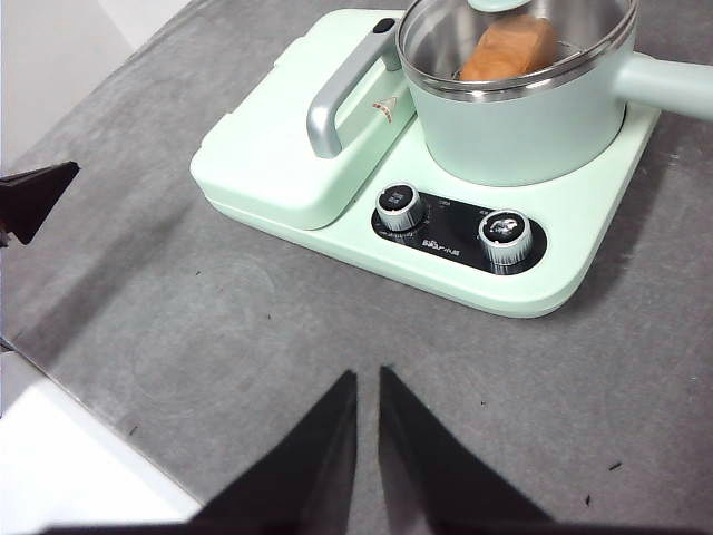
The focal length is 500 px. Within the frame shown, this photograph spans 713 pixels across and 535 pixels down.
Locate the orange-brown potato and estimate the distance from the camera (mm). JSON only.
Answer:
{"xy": [511, 47], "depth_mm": 333}

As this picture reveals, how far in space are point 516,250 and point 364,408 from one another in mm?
157

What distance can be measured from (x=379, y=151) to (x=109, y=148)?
459 millimetres

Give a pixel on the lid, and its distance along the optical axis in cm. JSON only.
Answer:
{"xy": [440, 38], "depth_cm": 38.0}

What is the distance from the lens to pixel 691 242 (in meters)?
0.366

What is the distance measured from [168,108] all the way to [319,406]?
0.712 metres

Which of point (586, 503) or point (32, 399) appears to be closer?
point (586, 503)

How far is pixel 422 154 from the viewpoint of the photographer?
0.423 m

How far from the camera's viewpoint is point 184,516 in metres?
0.363

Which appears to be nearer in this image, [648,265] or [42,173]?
[648,265]

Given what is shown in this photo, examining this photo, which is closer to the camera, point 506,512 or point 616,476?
point 506,512

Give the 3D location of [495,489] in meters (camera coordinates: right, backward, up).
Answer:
(0.019, -0.073, -0.033)

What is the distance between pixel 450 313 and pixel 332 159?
6.06 inches

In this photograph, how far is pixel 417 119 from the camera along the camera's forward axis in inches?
17.64

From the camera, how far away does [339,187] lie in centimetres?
40.0

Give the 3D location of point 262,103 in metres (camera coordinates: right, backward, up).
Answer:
(-0.099, -0.485, 0.157)

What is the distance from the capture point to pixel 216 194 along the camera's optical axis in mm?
455

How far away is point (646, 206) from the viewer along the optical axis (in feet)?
1.291

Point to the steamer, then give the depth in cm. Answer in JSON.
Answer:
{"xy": [524, 124], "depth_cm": 32.7}

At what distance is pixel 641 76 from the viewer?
31.3 cm
